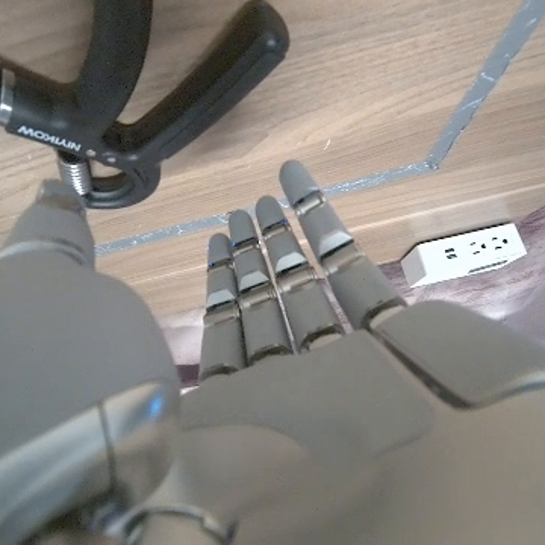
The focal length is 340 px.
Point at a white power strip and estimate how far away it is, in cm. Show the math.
Pixel: (474, 252)
Edge pixels: (458, 235), (467, 274)
Size in the image = sqrt((467 - 458)^2 + (274 - 235)^2) = 40 px
Actual size: about 5.4 cm
Depth = focal length * actual size / size in the image = 340 * 5.4 / 40 = 45.9 cm
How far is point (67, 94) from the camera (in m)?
0.14
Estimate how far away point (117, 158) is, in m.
0.17
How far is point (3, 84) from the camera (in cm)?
12.7
